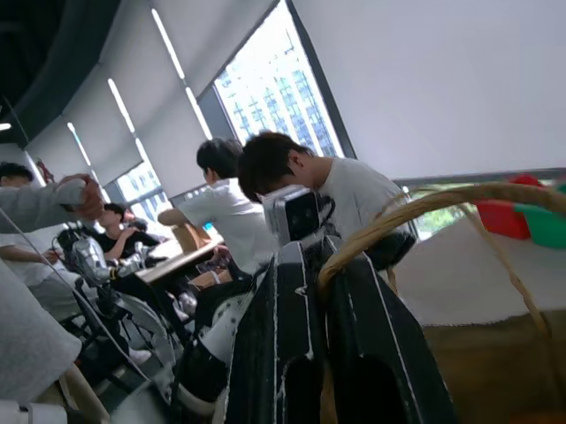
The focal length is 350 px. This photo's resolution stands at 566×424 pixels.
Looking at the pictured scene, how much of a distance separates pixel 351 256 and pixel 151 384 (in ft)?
1.193

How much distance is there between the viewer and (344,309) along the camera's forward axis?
0.217 feet

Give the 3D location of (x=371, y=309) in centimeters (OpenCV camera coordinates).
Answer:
(1.8, 1.8, 6.6)

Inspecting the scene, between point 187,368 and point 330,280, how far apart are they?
0.313m

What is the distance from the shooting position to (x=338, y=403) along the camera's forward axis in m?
0.064

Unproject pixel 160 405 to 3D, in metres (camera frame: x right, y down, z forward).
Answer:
(-0.114, 0.187, 0.333)

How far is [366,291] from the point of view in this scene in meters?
0.069

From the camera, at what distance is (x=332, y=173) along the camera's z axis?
0.953 meters

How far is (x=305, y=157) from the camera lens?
0.938m

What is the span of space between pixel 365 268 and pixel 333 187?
2.923ft

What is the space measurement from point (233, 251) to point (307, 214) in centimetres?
79.7

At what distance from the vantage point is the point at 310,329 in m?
0.061

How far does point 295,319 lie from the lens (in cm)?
6.3

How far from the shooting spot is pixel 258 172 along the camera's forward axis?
92.6 cm

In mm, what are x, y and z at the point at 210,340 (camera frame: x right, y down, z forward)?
(-67, 125, 338)

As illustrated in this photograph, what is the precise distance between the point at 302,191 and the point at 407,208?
229mm

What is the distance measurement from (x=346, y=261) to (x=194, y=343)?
31.6 cm

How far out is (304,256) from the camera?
0.078 m
